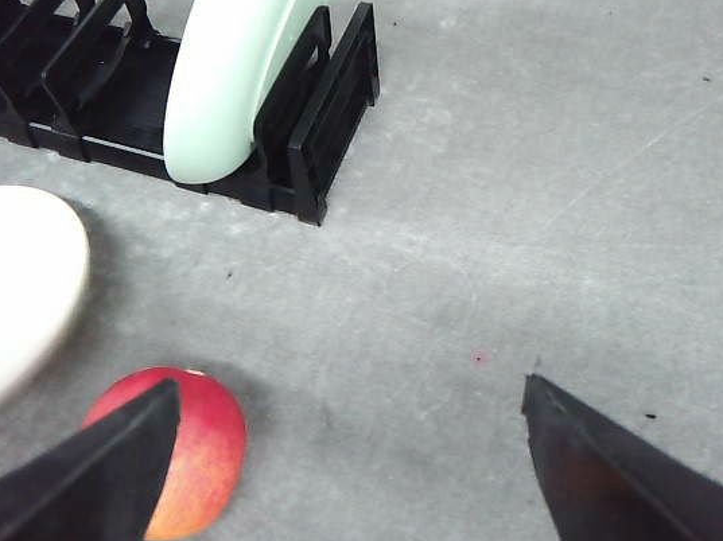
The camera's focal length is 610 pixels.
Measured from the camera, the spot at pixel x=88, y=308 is 37.8 centimetres away.
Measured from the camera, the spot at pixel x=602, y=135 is 40.9 centimetres away.
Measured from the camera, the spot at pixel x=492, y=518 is 30.5 centimetres away.
